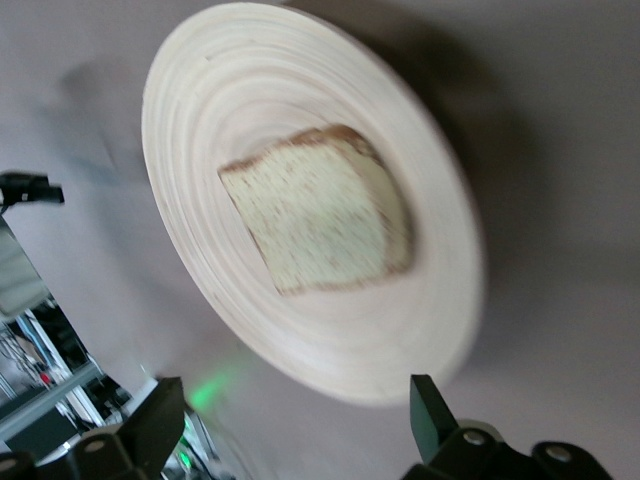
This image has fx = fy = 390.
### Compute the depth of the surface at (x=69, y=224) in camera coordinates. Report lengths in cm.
70.7 centimeters.

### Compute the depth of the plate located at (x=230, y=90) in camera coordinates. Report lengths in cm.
26.5 centimeters.

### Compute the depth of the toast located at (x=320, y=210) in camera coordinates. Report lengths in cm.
26.2 centimeters.

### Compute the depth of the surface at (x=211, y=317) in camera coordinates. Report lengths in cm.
51.2 centimeters.

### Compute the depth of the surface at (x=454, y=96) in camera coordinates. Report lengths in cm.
20.1 centimeters.

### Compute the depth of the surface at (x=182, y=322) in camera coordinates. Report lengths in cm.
58.5 centimeters.

